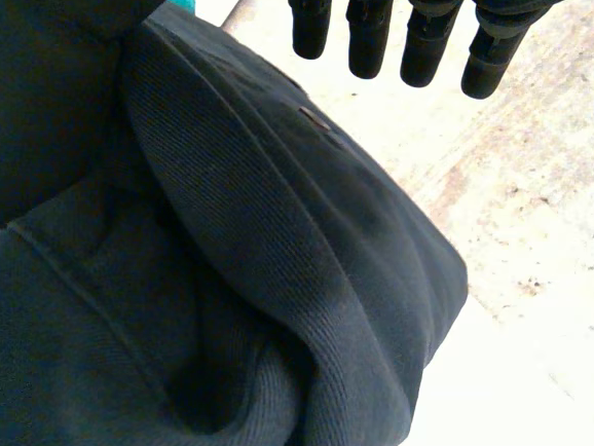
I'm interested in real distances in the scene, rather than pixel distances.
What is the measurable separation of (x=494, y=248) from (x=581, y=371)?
0.189m

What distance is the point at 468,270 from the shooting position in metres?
0.606

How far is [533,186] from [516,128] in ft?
0.290

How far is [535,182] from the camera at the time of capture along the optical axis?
1.880 ft

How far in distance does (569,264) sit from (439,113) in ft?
0.946

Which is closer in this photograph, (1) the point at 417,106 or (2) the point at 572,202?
(2) the point at 572,202

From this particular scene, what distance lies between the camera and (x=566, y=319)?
54.3 cm

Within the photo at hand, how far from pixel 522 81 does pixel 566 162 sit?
5.32 inches

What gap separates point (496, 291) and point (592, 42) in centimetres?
36.5

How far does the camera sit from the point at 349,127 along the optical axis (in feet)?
2.358

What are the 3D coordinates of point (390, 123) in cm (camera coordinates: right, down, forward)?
(15.7, -16.7, 68.4)

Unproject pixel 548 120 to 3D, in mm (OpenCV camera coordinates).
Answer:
(355, -144, 571)

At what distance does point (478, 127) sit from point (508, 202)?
0.123m

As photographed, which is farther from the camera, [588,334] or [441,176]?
[441,176]

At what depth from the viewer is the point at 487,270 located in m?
0.595

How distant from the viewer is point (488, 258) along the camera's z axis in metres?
0.595

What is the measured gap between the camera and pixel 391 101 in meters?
0.686

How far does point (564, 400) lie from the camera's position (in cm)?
50.2

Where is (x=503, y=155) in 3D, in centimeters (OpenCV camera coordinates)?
(30.3, -9.9, 59.6)

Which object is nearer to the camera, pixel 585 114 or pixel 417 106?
pixel 585 114

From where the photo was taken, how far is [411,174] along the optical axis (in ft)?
2.166
